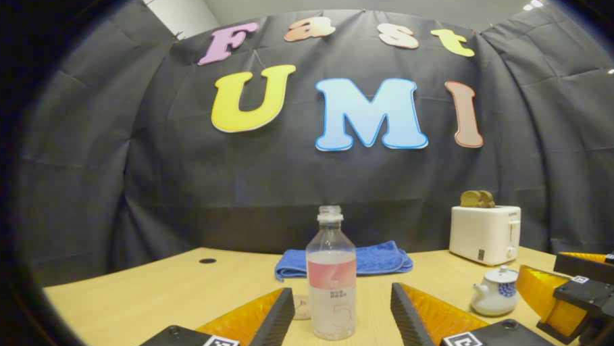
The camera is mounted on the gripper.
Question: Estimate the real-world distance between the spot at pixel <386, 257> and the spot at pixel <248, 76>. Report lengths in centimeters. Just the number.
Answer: 93.5

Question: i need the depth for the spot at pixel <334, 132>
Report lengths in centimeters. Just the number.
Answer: 70.8

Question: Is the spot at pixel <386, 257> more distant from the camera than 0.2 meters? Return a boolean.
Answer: true

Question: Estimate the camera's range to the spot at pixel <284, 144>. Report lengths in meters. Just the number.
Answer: 0.741

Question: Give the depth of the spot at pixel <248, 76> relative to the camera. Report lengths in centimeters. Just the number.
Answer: 83.4

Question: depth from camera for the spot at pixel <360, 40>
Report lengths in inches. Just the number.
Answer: 30.8

